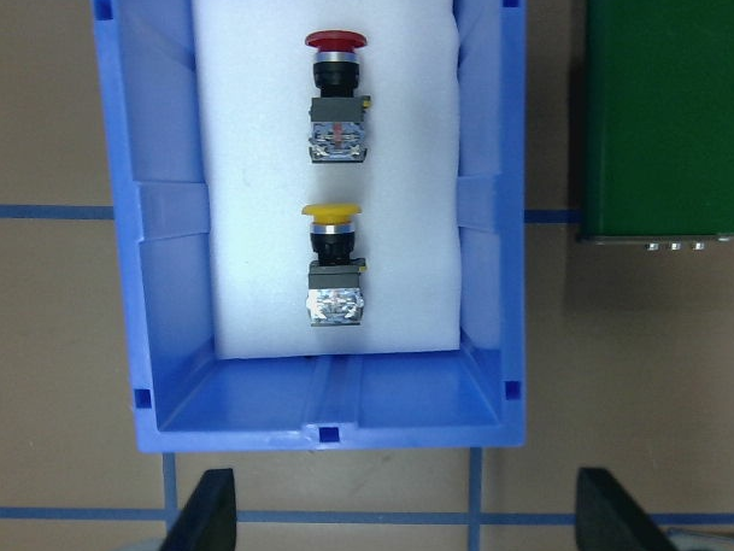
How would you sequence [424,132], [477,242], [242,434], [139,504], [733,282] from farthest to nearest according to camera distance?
[139,504], [733,282], [424,132], [477,242], [242,434]

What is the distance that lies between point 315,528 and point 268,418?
0.610 feet

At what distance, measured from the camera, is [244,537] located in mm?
451

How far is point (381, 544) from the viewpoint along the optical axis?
0.45 m

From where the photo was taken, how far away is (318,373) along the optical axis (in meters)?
0.37

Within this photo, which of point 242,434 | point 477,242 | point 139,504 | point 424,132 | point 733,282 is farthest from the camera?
point 139,504

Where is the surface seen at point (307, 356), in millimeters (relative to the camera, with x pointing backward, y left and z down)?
(-395, 41, 57)

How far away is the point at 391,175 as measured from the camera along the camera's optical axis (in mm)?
371

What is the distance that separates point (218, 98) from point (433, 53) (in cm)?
14.1

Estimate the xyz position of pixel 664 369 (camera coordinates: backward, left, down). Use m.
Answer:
(-0.431, -0.230, 0.073)

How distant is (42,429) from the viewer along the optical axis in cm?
44.3

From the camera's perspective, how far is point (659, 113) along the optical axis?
0.34 m

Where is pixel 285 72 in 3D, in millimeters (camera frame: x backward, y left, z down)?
(-363, 53, -130)

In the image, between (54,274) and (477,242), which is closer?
(477,242)

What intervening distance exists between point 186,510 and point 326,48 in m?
0.29

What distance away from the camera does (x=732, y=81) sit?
0.34 m

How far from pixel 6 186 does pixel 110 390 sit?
0.17 meters

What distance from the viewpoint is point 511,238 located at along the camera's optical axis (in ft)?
0.93

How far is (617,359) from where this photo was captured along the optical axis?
0.43m

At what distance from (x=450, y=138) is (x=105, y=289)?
10.80 inches

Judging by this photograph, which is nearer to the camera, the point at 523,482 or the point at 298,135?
the point at 298,135

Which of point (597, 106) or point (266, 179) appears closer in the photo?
point (597, 106)

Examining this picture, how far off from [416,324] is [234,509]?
0.842 feet
